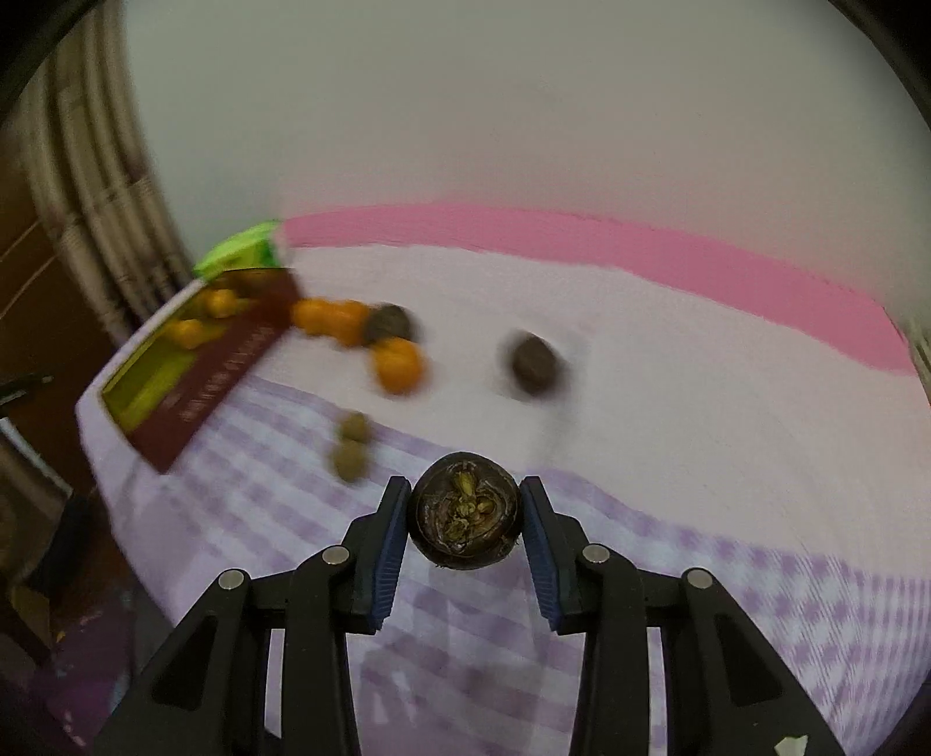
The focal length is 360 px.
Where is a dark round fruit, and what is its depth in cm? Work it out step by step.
Pixel: (464, 507)
Edge pixels: (414, 488), (516, 538)
Size in pixels = sqrt((516 - 414)^2 + (538 - 488)^2) = 114 px
Real size: about 3.6 cm
Depth = focal length * real size / size in pixels = 360 * 3.6 / 114 = 11.4 cm
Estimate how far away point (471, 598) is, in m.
0.154
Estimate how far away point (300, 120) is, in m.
0.460
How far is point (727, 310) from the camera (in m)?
0.275
